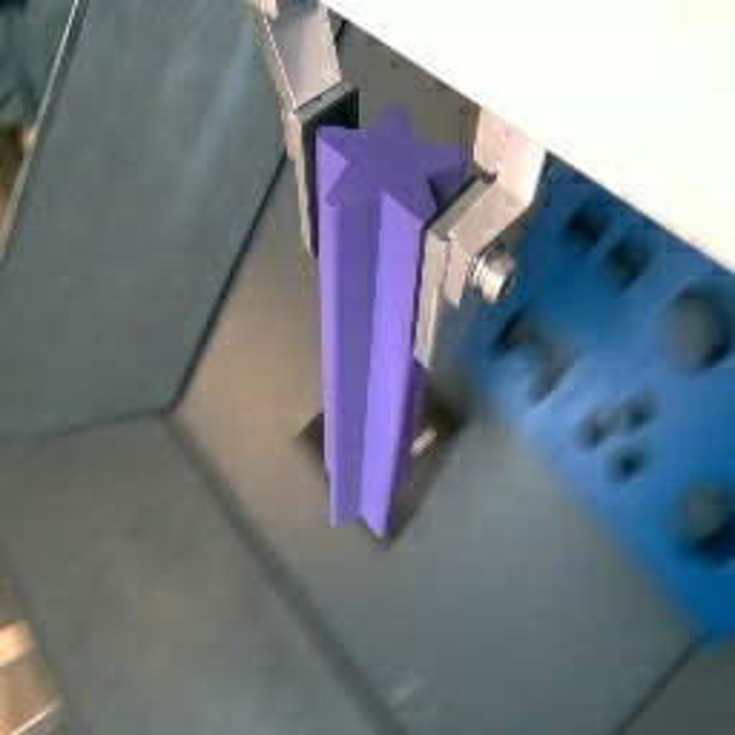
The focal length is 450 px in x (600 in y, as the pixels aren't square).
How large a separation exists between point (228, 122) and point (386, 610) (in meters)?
0.40

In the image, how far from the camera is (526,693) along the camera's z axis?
15.04 inches

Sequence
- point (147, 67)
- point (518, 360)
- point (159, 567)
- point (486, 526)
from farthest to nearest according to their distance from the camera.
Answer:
point (159, 567) > point (147, 67) > point (486, 526) > point (518, 360)

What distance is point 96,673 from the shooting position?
42.8cm

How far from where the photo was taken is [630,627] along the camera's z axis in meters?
0.35

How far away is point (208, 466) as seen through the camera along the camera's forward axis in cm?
53.3

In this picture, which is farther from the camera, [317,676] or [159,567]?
[159,567]

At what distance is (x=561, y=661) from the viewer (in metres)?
0.37

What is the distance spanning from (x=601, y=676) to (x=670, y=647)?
2.10 inches

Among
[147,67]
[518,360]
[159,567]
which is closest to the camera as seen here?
[518,360]

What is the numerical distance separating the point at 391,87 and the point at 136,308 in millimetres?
331

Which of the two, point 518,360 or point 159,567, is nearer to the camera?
point 518,360

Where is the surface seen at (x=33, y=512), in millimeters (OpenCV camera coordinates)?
(-360, 120, 489)

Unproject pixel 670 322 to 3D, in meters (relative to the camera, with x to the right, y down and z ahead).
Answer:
(0.237, -0.025, 0.339)

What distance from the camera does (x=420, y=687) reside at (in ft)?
1.39

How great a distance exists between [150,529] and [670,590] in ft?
1.58

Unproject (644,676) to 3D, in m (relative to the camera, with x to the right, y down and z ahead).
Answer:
(0.222, 0.181, 0.346)

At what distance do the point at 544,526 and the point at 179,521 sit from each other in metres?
0.38

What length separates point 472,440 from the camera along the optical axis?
403mm

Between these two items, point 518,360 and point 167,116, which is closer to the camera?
point 518,360

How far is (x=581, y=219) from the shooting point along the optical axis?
1.091ft

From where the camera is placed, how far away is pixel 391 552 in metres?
0.43

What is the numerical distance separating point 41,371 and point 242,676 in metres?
0.34
